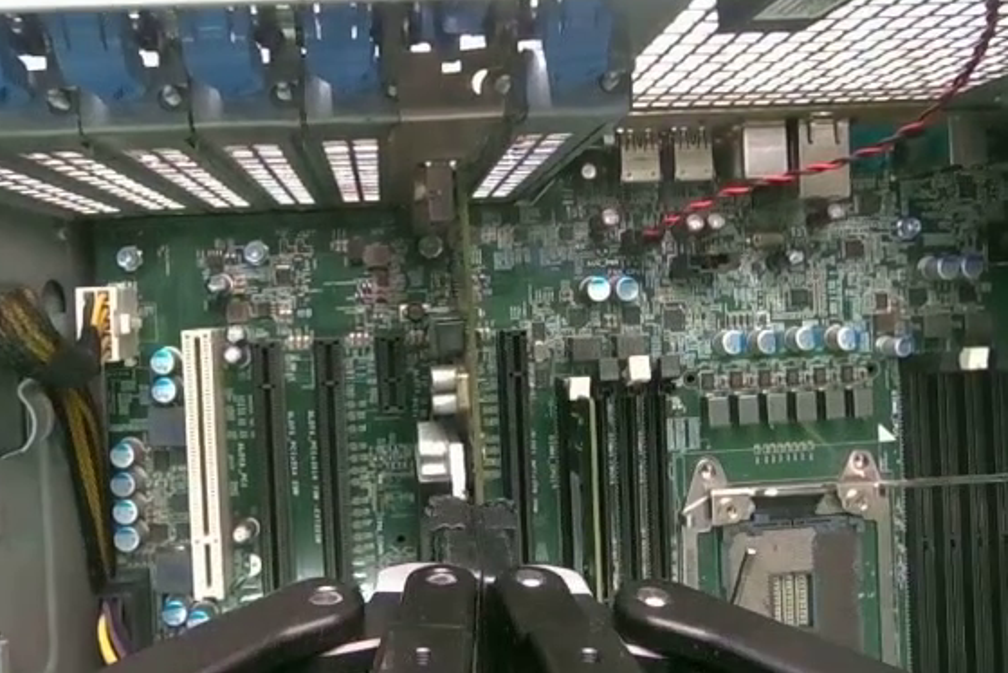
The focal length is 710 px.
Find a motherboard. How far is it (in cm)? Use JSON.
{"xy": [677, 399], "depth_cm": 24.5}
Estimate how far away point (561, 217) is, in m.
0.244
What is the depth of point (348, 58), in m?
0.121
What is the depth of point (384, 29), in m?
0.127
